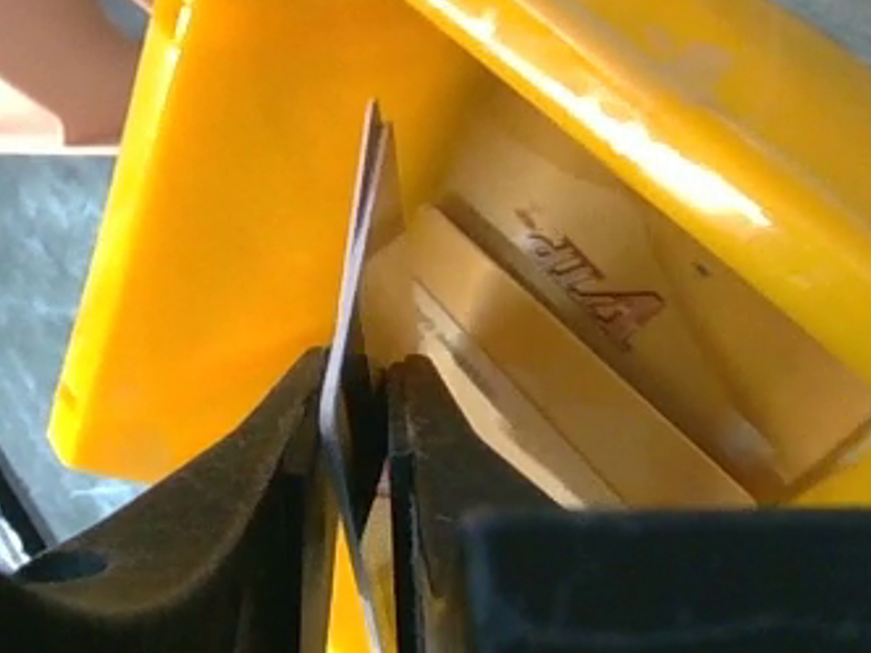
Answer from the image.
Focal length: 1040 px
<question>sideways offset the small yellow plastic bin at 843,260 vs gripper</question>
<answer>right: 41 millimeters</answer>
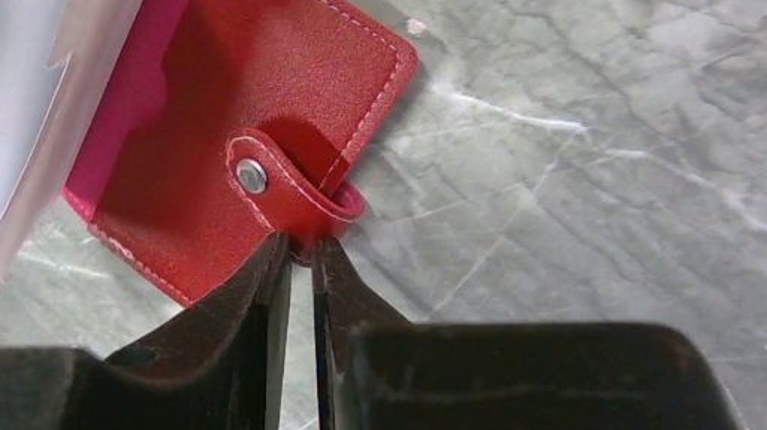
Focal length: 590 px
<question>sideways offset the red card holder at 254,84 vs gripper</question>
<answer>left: 15 millimeters</answer>
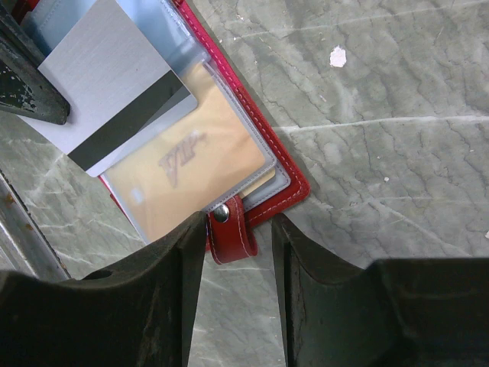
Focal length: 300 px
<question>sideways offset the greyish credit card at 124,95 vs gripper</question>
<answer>left: 55 millimeters</answer>
